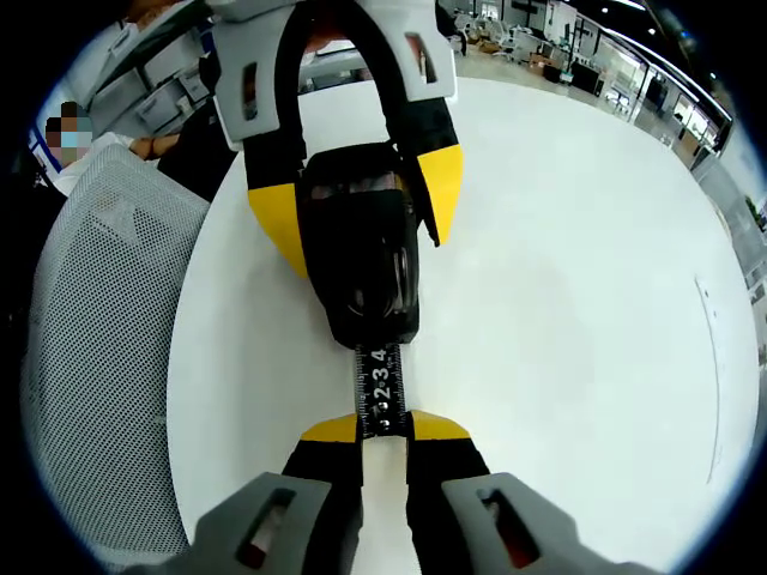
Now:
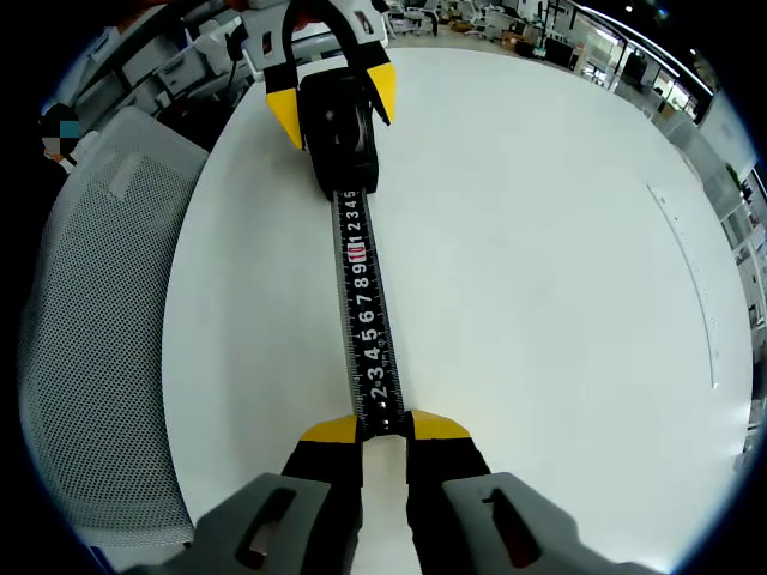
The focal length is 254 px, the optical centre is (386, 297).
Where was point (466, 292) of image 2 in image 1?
hidden
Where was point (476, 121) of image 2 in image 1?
[540, 209]
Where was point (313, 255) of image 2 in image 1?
hidden
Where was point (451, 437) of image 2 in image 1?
on the gripper
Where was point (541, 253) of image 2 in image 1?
[587, 421]
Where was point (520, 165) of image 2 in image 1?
[588, 289]
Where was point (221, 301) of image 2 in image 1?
[227, 442]
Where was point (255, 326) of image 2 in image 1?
hidden
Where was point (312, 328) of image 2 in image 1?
hidden
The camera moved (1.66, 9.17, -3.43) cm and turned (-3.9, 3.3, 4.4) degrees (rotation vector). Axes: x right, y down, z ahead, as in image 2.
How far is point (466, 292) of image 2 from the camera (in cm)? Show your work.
In image 1: hidden, so can't triangulate
Depth by eye: about 14.7 cm
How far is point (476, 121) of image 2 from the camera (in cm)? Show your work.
In image 1: (540, 209)
Lens distortion: too large to triangulate
Depth by eye: about 20.8 cm
